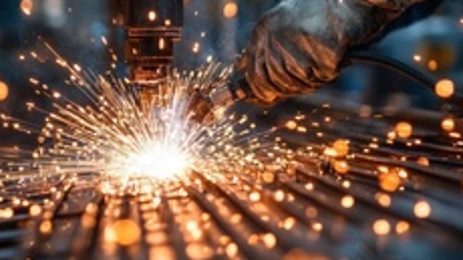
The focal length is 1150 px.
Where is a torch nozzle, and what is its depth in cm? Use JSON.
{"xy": [216, 99], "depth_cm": 134.7}
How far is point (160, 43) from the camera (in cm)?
125.2
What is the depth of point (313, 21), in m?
1.225
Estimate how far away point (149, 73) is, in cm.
127.2
